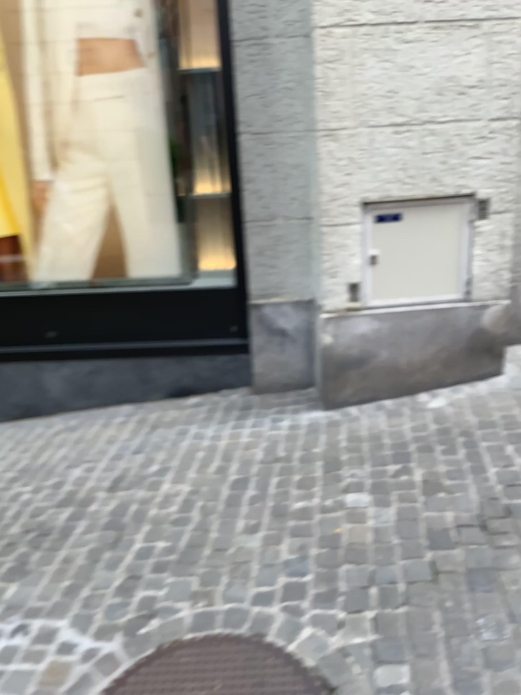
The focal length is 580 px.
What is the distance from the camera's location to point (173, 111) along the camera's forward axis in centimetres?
336

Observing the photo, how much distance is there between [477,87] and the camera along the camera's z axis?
8.95 feet

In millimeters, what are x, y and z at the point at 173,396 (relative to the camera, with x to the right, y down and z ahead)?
(-538, 355, 3668)

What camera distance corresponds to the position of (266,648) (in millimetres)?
1783

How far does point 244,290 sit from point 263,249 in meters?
0.30

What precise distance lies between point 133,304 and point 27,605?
187 cm

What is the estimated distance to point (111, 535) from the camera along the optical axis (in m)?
2.43

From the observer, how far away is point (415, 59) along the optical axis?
268cm

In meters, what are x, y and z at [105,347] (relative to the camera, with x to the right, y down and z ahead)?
(-0.95, 0.05, 3.63)

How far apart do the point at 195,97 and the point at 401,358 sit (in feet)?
6.36

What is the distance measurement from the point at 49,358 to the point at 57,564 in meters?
1.65

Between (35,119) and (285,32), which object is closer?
(285,32)

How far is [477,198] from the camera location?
2879mm

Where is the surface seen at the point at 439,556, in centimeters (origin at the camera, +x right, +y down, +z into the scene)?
(61, 74, 199)

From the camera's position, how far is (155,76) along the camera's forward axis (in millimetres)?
3236

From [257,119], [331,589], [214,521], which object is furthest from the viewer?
[257,119]

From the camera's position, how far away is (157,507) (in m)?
2.56

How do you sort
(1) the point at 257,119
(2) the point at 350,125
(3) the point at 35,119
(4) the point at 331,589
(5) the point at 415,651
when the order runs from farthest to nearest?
(3) the point at 35,119 > (1) the point at 257,119 > (2) the point at 350,125 > (4) the point at 331,589 > (5) the point at 415,651

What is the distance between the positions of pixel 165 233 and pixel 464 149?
171cm

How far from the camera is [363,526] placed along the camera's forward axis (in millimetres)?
2205

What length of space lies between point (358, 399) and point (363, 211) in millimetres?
1005

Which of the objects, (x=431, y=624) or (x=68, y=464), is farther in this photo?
(x=68, y=464)

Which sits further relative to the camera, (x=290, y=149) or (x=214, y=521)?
(x=290, y=149)
